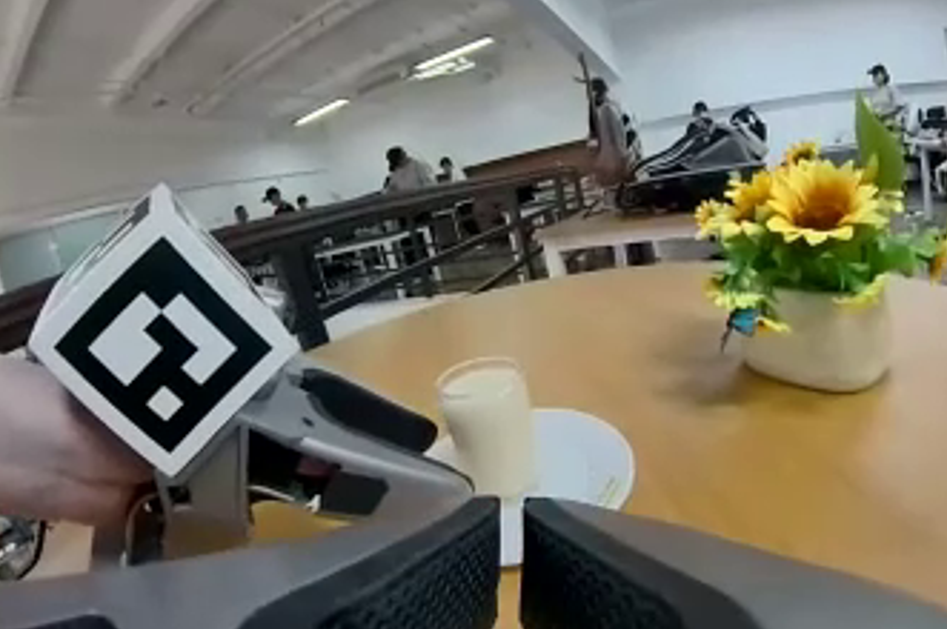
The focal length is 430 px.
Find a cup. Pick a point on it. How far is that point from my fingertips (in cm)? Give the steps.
Where the fingertips would meet: at (485, 500), depth: about 10.7 cm
Cup: at (482, 393), depth: about 24.2 cm
Ahead = object depth - fingertip depth = 24.2 - 10.7 = 13.5 cm
Right of the fingertips: about -1.0 cm
Down from the fingertips: about 0.1 cm
Total distance = sqrt(ahead^2 + right^2 + down^2) = sqrt(13.5^2 + (-1.0)^2 + 0.1^2) = 13.5 cm
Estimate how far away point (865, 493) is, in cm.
18.8
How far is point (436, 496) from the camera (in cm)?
19.0
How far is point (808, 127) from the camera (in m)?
5.07
